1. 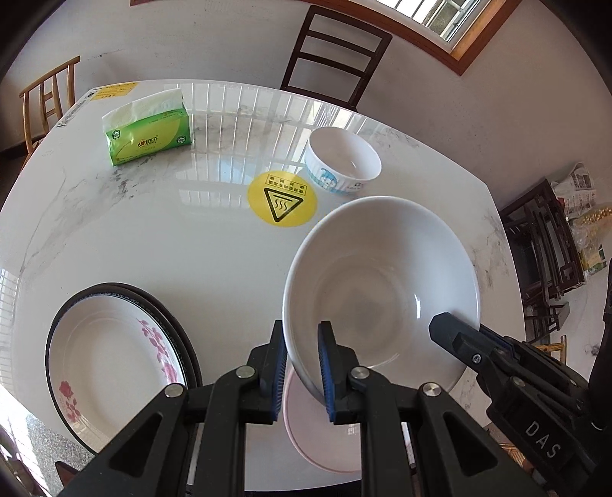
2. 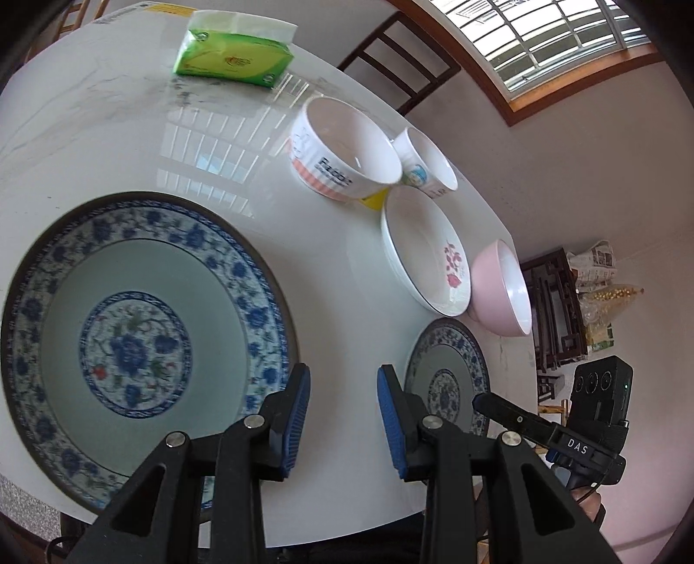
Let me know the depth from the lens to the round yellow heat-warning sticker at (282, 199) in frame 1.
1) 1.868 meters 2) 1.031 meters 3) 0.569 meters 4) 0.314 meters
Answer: 4
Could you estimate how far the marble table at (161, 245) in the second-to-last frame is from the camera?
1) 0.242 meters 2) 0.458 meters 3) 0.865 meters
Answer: 1
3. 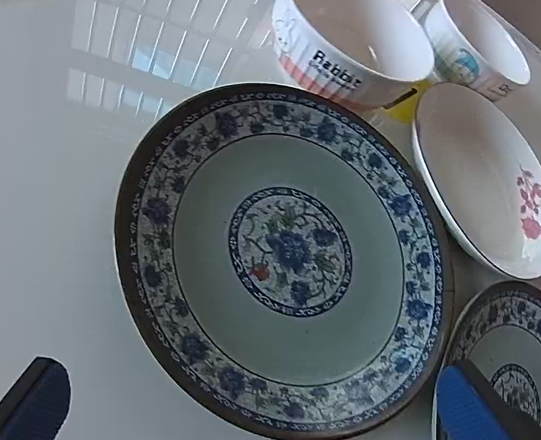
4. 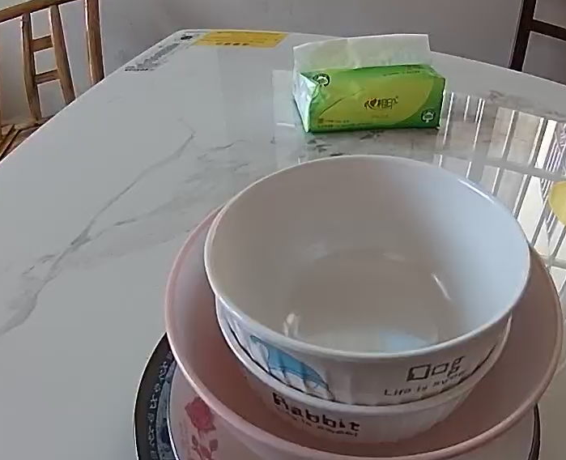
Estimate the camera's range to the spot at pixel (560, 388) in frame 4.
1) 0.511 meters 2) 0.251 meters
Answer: 2
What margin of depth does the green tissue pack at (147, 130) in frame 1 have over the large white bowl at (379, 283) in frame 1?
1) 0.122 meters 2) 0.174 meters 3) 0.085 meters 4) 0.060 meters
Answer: 3
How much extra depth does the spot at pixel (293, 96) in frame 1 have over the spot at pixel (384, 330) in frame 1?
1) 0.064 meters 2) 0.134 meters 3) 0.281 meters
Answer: 3
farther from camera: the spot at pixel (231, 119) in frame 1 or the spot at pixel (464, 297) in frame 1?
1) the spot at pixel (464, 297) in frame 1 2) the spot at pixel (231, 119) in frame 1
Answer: 2
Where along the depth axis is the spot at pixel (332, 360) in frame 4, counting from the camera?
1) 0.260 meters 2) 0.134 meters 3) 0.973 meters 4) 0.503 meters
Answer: 2
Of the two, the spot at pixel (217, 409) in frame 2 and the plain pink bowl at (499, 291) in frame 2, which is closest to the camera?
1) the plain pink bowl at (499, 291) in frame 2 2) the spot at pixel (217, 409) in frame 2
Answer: 2
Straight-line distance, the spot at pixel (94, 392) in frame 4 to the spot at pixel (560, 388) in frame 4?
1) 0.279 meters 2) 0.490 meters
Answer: 1
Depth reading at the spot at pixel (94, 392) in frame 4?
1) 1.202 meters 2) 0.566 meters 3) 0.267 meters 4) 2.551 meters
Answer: 3
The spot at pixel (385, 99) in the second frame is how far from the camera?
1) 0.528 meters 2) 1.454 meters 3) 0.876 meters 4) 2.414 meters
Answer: 3
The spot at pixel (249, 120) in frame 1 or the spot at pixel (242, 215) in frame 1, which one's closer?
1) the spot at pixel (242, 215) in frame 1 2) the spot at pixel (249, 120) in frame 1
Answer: 1
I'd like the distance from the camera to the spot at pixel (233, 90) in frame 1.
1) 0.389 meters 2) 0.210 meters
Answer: 1
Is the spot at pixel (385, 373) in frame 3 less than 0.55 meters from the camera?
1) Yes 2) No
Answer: 1
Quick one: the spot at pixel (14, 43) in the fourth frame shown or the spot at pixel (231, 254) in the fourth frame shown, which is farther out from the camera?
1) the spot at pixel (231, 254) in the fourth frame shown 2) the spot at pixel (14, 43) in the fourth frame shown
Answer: 2
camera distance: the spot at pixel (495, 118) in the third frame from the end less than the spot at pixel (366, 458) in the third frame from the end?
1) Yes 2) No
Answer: 2
